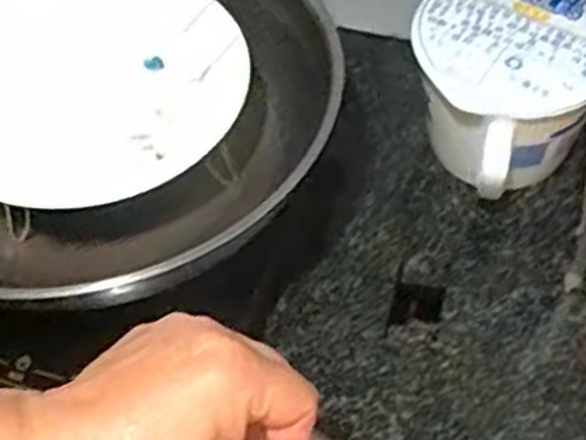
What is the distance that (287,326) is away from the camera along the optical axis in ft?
2.043

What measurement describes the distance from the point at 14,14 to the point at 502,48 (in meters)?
0.339

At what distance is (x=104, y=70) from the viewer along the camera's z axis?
1.961ft

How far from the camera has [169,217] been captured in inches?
23.08

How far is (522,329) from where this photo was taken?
616 mm

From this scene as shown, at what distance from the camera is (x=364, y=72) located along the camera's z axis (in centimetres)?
77.4

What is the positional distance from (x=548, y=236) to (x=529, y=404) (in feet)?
0.465

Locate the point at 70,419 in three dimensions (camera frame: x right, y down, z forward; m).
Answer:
(-0.081, 0.073, 0.329)

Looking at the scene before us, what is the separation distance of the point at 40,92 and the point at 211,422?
13.03 inches

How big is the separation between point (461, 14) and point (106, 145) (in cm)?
27.7

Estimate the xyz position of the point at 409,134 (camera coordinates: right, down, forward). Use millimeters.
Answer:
(98, -72, 734)

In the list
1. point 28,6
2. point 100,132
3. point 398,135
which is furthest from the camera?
point 398,135

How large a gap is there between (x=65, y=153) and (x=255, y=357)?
264 mm

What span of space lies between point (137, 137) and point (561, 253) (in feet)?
1.052

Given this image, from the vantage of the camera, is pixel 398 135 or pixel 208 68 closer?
pixel 208 68

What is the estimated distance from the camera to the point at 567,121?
0.614 meters

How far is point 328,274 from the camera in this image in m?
0.648

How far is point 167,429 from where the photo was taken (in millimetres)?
325

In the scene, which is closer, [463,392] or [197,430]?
[197,430]

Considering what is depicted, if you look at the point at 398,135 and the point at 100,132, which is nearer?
the point at 100,132

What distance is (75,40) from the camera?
2.004 ft

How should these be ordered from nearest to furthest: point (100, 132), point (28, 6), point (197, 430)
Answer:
point (197, 430), point (100, 132), point (28, 6)

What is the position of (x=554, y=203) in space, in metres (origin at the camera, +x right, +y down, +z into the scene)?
(0.205, -0.013, 0.678)
